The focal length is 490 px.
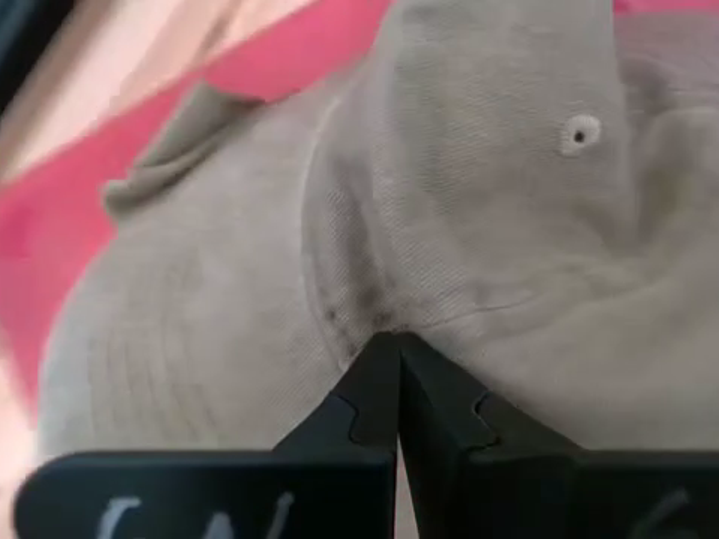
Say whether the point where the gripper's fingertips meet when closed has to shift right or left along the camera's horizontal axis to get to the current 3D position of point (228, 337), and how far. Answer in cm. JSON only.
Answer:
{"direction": "left", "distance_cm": 4.3}

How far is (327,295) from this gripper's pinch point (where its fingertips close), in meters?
0.02

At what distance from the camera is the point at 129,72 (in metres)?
0.23

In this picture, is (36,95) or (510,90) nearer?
(510,90)

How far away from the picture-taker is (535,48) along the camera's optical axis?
0.11 m

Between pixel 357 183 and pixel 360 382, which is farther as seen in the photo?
pixel 357 183

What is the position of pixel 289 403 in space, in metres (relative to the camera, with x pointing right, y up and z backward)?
(-0.017, -0.032, -0.115)

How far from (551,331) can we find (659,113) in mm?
64

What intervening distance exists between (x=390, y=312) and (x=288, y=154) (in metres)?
0.06

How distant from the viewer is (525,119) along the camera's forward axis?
0.11 meters

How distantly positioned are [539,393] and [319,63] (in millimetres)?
168

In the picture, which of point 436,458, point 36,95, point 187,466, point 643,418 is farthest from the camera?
point 36,95

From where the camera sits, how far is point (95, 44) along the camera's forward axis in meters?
0.23

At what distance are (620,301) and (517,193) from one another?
3.2 cm

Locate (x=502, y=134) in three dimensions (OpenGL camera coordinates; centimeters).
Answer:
(3.1, 3.0, -10.7)

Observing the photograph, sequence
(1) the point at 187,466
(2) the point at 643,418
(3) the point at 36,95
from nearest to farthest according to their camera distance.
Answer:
(1) the point at 187,466
(2) the point at 643,418
(3) the point at 36,95

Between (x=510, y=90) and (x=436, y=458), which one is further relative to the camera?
(x=510, y=90)

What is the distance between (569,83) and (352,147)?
0.05 meters

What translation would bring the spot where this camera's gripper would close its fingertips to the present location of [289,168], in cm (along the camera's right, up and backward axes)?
(-2.9, 4.9, -3.0)

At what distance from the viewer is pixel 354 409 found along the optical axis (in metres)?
0.07

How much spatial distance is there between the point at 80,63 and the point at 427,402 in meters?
0.25

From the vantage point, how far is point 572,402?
0.10 metres

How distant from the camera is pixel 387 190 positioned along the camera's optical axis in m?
0.11

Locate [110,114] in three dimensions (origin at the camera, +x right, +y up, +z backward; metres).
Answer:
(-0.121, 0.075, -0.232)

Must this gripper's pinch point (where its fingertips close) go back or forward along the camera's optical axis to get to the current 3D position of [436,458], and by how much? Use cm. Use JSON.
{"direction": "back", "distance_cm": 3.7}

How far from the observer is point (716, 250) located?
4.32 inches

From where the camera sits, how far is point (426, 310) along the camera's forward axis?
0.10 meters
